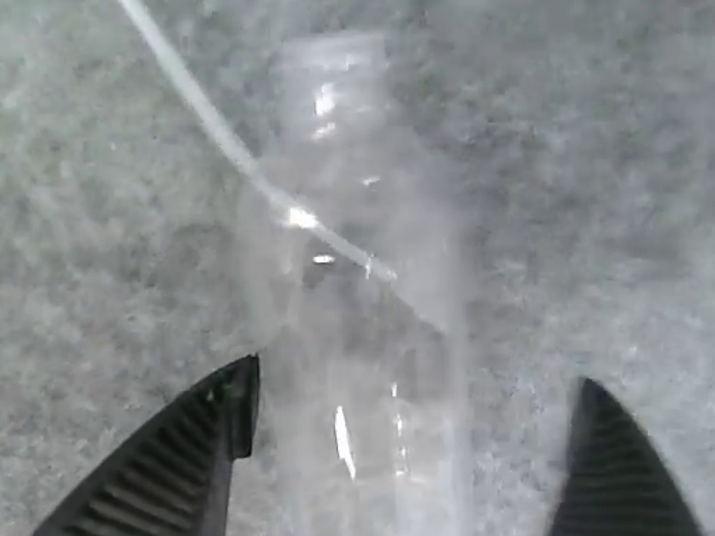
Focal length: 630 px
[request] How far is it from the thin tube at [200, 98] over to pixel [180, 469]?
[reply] approx. 7.2 cm
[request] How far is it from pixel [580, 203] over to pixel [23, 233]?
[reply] approx. 12.2 cm
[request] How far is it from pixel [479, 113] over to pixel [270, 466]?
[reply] approx. 9.6 cm
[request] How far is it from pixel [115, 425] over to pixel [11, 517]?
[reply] approx. 3.7 cm
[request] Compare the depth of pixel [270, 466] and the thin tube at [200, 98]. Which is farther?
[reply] pixel [270, 466]
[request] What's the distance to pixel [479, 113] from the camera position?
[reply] approx. 13.5 cm
